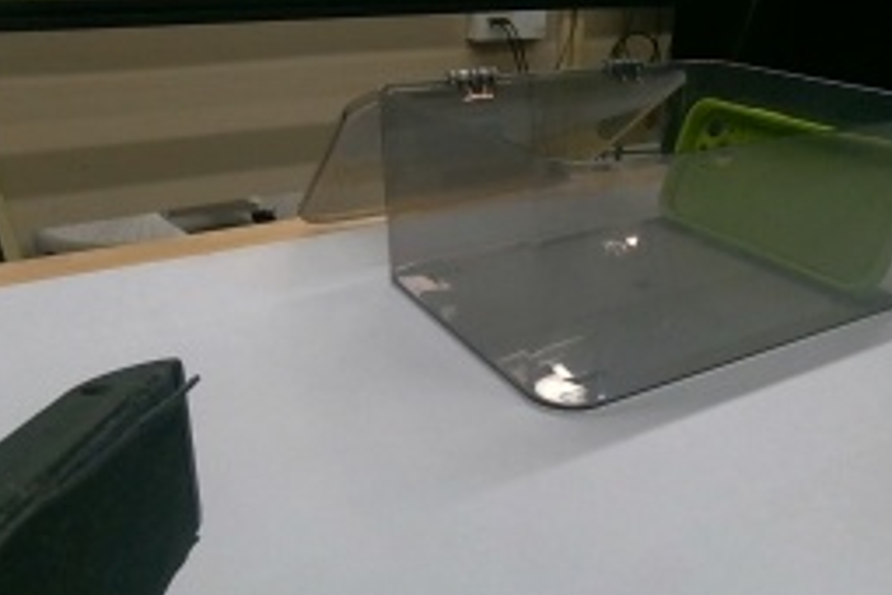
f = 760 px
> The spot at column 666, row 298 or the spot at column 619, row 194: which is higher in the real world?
The spot at column 619, row 194
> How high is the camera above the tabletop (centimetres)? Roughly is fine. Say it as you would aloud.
Sixteen centimetres
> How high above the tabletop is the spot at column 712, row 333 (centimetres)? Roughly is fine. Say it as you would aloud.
Two centimetres
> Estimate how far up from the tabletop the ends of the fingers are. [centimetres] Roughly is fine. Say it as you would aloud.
Ten centimetres
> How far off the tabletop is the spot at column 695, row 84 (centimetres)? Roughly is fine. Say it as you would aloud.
Eight centimetres
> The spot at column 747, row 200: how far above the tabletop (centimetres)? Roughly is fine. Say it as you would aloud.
Seven centimetres
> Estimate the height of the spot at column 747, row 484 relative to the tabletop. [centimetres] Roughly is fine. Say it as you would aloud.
Zero centimetres
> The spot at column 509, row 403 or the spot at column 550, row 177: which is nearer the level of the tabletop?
The spot at column 509, row 403
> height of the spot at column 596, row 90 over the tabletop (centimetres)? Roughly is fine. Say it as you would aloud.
Eight centimetres
